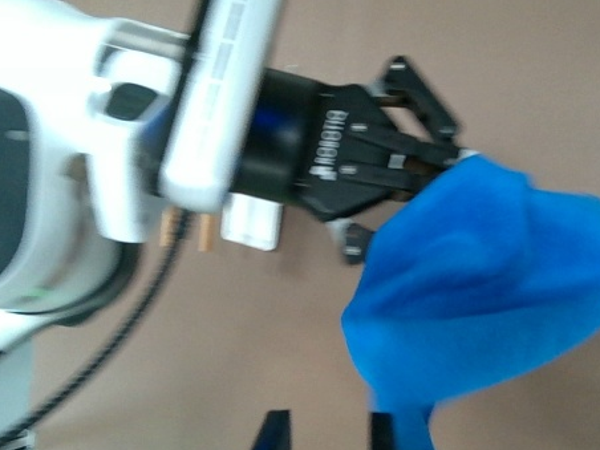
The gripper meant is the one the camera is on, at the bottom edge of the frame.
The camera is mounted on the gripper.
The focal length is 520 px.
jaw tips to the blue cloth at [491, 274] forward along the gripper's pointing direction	27 millimetres
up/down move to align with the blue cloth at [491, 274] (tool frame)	Up: 50 millimetres
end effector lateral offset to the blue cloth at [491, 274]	Right: 57 millimetres
